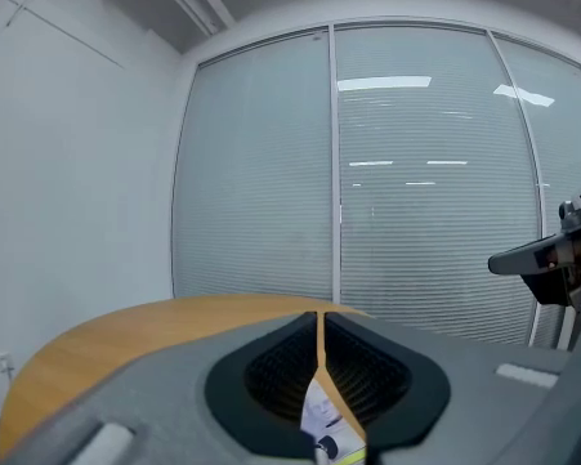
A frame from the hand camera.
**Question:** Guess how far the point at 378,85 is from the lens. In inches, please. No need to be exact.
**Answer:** approx. 32 in

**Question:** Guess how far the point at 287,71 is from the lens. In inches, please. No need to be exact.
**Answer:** approx. 39 in

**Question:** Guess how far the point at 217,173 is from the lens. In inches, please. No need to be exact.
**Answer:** approx. 45 in

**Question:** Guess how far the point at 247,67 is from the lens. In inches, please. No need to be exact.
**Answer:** approx. 43 in

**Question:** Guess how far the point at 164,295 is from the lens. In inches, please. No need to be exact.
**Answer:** approx. 49 in

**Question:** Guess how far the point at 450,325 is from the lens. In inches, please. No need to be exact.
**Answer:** approx. 27 in

